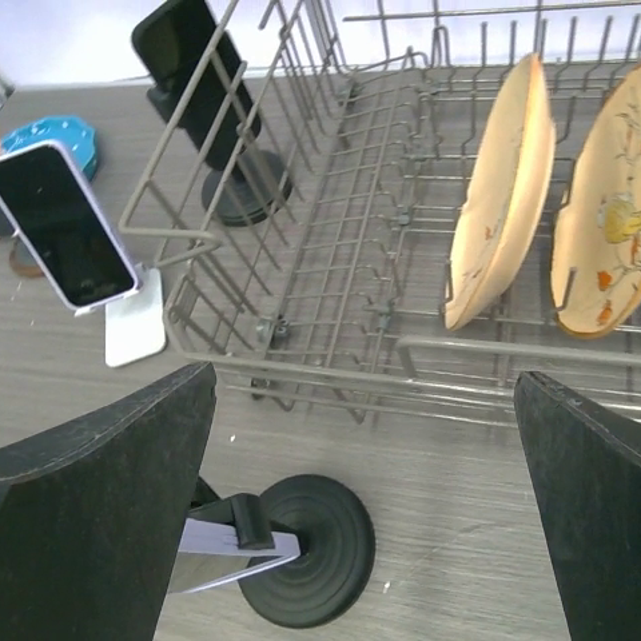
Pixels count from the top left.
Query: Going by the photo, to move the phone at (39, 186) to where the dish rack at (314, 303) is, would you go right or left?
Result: right
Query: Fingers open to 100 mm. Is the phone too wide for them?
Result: no
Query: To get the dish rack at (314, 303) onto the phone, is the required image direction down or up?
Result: up
